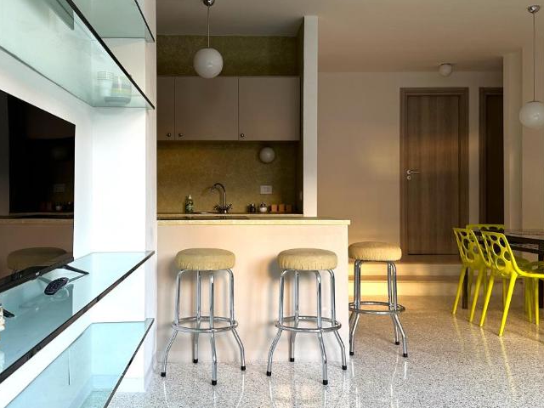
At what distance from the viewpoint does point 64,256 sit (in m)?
2.50

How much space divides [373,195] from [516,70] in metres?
2.54

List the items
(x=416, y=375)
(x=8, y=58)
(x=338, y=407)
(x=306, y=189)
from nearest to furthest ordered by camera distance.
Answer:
(x=8, y=58) < (x=338, y=407) < (x=416, y=375) < (x=306, y=189)

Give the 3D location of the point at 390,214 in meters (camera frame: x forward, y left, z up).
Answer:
(9.39, -1.67, -0.15)

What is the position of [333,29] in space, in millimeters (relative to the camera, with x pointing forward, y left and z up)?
(6825, -637, 1813)

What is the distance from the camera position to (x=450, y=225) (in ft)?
30.9

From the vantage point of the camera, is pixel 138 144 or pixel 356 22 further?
pixel 356 22

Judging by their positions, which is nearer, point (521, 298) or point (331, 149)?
point (521, 298)

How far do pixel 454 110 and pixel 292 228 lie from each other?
5.45 metres

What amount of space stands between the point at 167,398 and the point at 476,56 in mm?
6198

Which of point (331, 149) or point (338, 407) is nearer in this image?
point (338, 407)

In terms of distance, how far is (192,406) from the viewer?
3609mm

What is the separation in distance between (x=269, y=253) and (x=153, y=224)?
934 mm

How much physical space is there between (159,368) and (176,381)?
1.07 ft

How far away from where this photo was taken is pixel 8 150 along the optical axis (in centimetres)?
197

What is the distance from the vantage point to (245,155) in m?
7.24

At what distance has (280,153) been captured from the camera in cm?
723

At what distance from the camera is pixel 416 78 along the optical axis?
934 cm

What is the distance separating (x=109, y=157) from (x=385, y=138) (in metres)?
6.30

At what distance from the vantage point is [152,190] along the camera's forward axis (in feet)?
13.7

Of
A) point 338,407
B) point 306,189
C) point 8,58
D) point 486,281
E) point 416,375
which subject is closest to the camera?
point 8,58

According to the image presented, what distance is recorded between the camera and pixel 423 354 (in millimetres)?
4866

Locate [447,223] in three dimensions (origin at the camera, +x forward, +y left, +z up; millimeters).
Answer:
(9448, -2473, -279)
